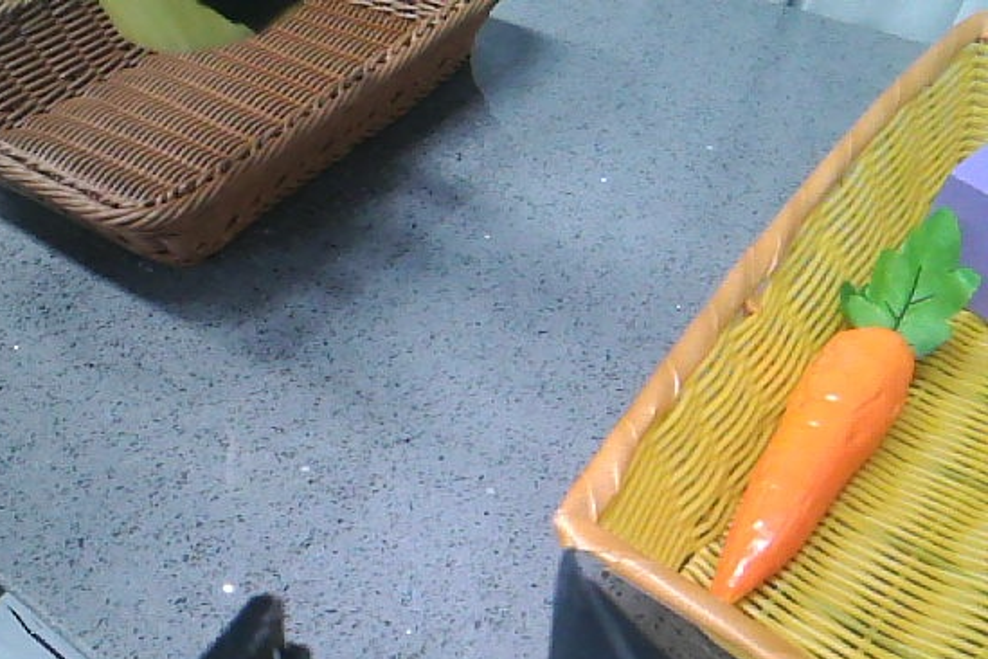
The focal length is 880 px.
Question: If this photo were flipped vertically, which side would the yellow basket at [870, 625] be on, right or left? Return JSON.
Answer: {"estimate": "right"}

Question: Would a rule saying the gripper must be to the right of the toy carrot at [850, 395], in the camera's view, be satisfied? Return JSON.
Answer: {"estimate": "no"}

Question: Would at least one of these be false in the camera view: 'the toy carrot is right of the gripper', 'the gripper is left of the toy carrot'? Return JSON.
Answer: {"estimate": "no"}

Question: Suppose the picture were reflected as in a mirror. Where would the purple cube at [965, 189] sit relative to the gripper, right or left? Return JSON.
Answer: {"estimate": "left"}

